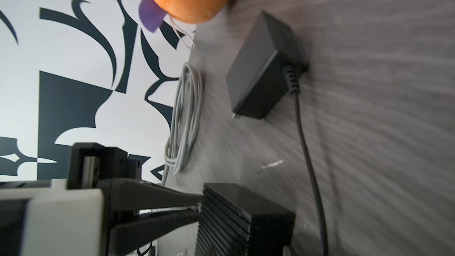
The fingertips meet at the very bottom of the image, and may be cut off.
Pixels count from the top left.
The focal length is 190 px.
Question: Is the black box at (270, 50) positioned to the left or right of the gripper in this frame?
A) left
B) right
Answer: B

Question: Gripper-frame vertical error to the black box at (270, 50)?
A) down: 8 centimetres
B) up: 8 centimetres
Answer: B

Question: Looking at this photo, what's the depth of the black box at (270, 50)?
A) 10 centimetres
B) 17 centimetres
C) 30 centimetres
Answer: A

